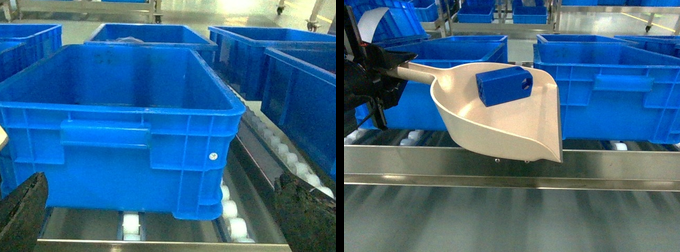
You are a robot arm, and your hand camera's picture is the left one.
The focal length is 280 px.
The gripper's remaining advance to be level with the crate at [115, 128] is 18.3 cm.
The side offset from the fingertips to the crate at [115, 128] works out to 3.2 cm to the left.
